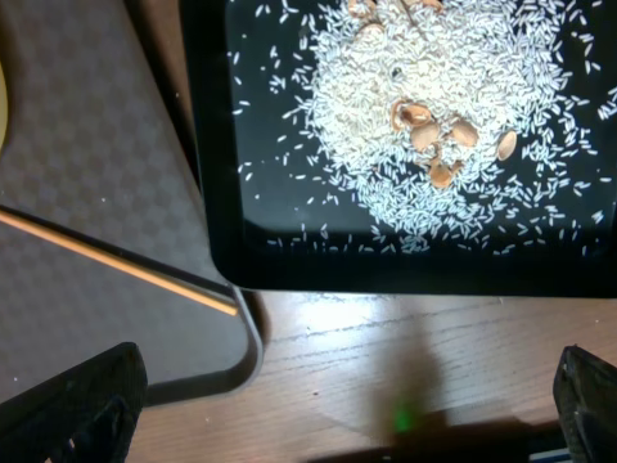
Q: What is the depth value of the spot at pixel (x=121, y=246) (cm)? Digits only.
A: 31.8
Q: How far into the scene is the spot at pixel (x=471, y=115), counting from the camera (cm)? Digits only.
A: 24.4
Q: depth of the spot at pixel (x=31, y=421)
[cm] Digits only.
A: 7.0
